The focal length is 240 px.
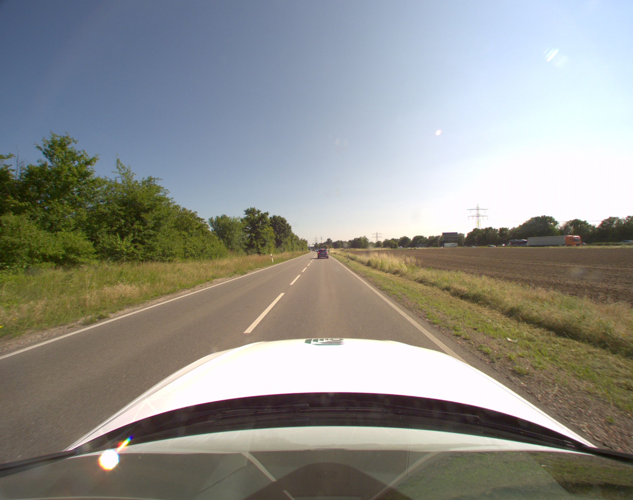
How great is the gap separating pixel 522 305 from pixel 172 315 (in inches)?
320

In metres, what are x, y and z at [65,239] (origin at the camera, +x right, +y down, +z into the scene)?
(-9.99, -0.34, 9.28)

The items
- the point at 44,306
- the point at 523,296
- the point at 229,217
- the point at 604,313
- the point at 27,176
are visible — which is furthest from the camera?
the point at 229,217

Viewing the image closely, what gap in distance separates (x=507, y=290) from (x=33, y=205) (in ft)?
56.0

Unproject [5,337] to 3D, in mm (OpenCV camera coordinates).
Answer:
(-5959, 1649, 4477)

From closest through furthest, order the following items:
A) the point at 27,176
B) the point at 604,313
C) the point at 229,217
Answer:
the point at 604,313 < the point at 27,176 < the point at 229,217

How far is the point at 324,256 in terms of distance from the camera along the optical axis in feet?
125

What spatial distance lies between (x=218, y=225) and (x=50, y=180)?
2114cm

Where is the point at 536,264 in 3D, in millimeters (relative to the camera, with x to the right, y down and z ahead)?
(23575, 1657, 25955)

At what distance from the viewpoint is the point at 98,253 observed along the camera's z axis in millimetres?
10739

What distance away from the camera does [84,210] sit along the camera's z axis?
1056 centimetres

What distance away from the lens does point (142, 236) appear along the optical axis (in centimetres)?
1226

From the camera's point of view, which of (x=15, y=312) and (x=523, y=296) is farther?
(x=523, y=296)

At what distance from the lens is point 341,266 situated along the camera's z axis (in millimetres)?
20257

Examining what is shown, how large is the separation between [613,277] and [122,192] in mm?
26326

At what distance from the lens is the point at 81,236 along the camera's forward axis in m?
9.87

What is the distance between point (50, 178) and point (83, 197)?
1.26m

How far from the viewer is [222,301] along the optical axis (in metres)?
7.05

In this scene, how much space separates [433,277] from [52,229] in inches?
651

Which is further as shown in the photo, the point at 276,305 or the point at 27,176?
the point at 27,176

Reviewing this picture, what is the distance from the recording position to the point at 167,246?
45.9 feet

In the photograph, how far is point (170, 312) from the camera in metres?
5.86

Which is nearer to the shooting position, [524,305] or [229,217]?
[524,305]
